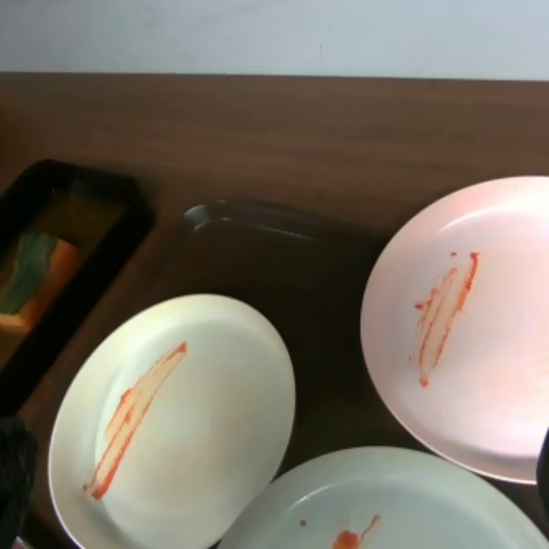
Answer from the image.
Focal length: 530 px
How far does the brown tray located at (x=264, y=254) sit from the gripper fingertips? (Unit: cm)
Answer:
34.9
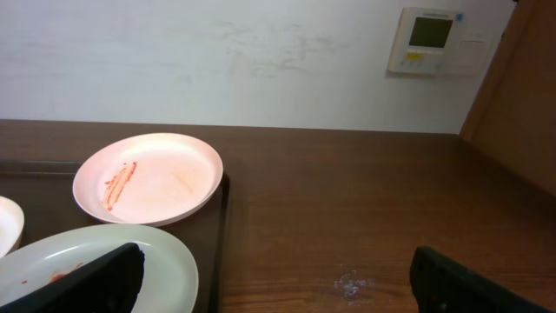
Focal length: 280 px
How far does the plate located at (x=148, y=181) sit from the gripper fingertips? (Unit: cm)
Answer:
35.0
